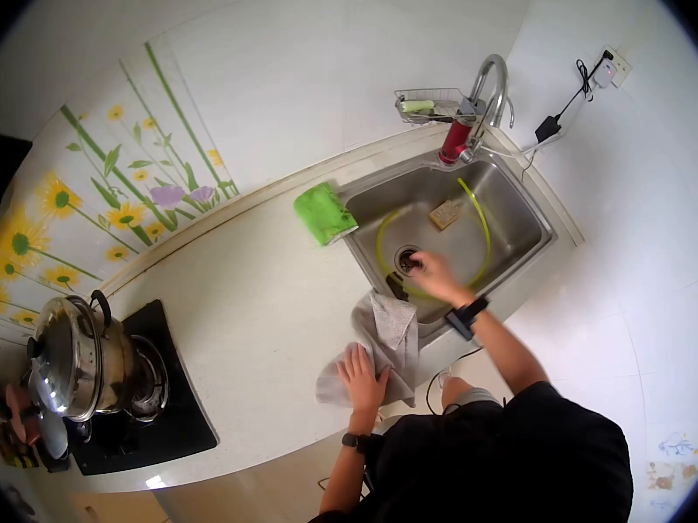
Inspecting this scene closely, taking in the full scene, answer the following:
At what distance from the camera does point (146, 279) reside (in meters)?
0.581

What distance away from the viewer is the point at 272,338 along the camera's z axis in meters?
0.555

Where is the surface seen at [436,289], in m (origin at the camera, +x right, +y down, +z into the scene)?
(0.156, 0.049, 0.458)

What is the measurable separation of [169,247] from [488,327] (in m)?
0.750

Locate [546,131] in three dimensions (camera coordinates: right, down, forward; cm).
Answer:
(57.6, -38.0, 55.6)

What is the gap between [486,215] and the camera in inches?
34.45

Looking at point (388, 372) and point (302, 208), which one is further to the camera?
point (302, 208)

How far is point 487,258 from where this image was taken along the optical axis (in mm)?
842

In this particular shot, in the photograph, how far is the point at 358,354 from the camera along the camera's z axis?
1.712 ft

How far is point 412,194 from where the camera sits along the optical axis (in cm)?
87.6

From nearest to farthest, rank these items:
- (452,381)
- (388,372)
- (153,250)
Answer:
(388,372) → (153,250) → (452,381)

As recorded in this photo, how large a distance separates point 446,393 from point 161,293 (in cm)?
88.3

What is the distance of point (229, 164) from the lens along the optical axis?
94.5 cm

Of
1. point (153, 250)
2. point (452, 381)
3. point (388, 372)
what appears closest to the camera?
point (388, 372)

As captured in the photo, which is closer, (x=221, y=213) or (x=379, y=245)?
(x=221, y=213)

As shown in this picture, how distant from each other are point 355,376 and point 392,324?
13.4cm

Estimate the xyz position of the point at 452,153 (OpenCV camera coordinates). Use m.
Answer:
(0.288, -0.301, 0.664)

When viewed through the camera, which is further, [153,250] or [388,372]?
[153,250]

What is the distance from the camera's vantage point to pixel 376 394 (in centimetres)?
46.5

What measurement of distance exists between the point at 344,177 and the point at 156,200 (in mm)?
481

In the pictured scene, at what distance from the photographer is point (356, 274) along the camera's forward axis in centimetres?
61.4

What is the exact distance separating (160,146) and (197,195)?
177mm

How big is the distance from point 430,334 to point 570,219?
62.8cm
